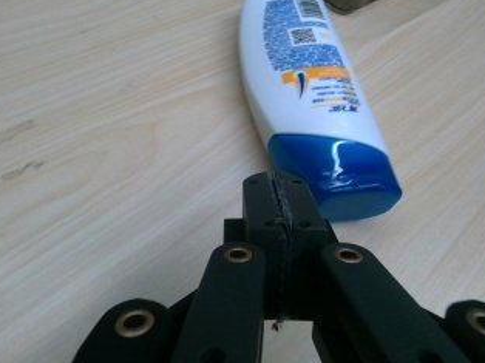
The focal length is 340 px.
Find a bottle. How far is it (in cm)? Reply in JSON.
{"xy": [314, 119], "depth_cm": 15.3}
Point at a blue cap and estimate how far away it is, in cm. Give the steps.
Location: (343, 167)
Opposite edges: (335, 139), (335, 220)
Size in the image = 220 − 139 = 81 px
Physical size ≈ 3.6 cm
Distance = focal length × physical size / size in the image = 340 × 3.6 / 81 = 15.1 cm
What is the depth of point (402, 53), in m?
0.245
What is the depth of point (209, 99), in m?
0.196
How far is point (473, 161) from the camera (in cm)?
19.7
